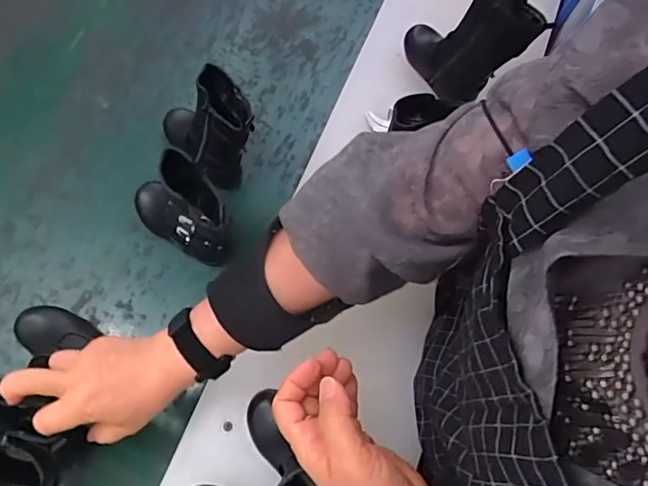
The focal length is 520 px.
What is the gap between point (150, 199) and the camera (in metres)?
0.656

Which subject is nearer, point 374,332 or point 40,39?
point 374,332

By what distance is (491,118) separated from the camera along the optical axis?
0.299 metres

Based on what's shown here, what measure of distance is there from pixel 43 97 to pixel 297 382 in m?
0.617

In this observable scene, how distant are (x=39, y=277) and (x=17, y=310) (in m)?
0.048

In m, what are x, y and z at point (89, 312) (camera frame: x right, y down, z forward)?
(-0.292, 0.087, 0.623)

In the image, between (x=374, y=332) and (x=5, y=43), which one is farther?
(x=5, y=43)

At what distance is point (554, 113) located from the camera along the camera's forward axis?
0.796 ft

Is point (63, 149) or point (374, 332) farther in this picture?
point (63, 149)

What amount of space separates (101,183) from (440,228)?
53.5 centimetres

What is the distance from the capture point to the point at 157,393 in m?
0.428

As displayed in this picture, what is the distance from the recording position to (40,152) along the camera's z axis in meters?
0.707

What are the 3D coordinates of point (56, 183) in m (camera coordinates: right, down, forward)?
(-0.374, -0.084, 0.695)

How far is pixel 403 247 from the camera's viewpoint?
0.353 meters

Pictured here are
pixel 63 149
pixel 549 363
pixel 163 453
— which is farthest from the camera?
pixel 63 149

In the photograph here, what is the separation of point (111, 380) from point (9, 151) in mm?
461

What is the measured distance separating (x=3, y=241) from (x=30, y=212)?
0.050m

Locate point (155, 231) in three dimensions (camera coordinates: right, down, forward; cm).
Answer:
(-21.9, -1.4, 65.5)

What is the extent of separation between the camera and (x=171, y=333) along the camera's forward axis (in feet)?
1.390

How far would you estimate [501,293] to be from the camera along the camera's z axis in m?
0.263

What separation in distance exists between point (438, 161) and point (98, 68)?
617 millimetres

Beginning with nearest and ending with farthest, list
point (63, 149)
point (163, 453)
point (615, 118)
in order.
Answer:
point (615, 118) → point (163, 453) → point (63, 149)

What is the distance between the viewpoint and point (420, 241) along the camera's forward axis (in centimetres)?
35.8
